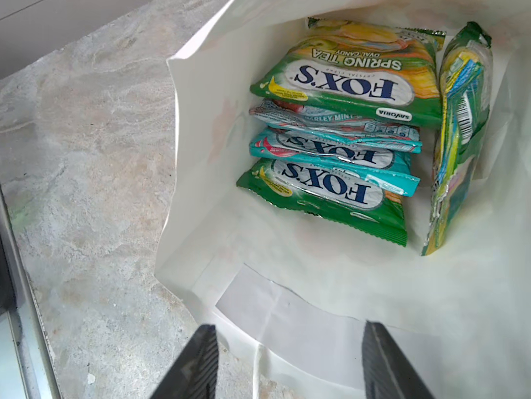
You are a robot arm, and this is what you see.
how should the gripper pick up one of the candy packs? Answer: gently, by its edge
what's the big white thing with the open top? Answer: a paper bag
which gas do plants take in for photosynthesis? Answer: carbon dioxide
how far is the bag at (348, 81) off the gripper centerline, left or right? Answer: Right: 4.6 centimetres
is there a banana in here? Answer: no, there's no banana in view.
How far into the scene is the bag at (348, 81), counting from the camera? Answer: 23.6 centimetres
